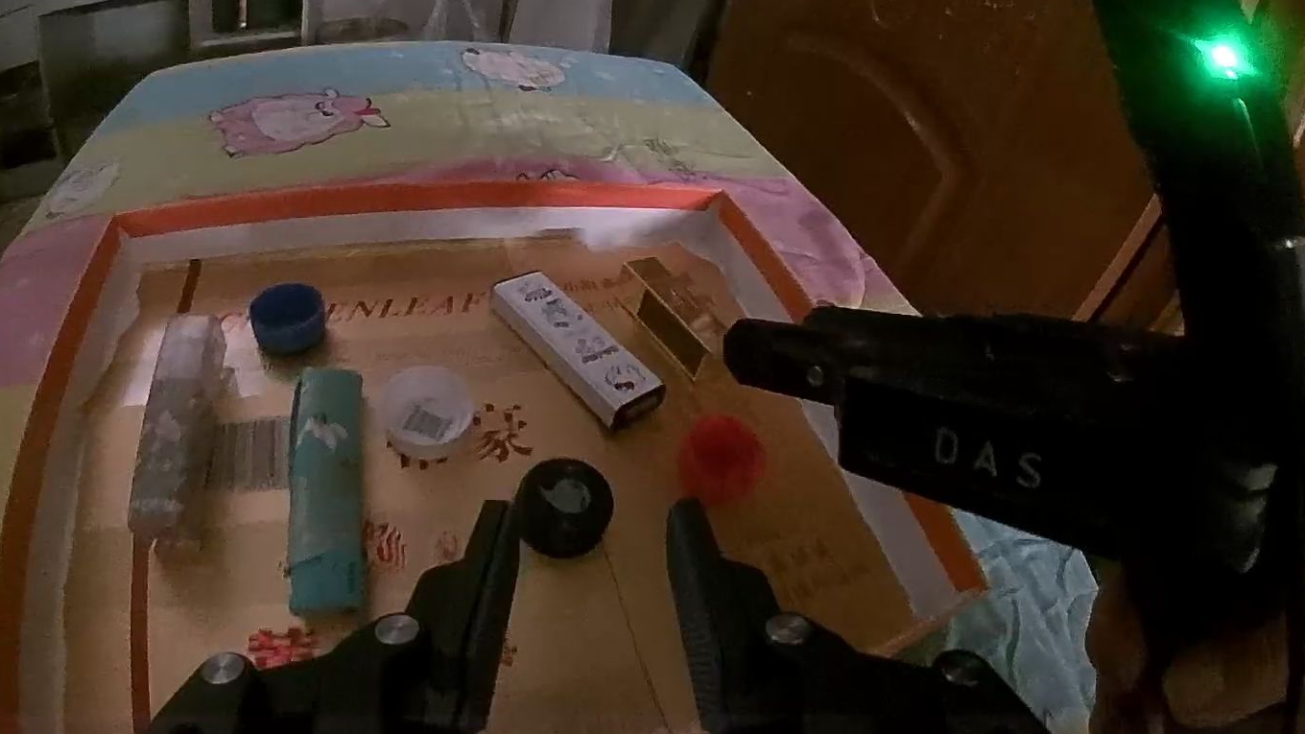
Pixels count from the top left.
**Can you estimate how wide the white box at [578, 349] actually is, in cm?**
2.6cm

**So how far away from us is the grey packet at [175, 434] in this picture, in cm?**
14.3cm

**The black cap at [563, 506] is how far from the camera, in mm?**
170mm

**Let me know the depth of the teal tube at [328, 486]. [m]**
0.155m

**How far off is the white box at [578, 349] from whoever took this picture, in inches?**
8.3in

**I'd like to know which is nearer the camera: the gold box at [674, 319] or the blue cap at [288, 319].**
the blue cap

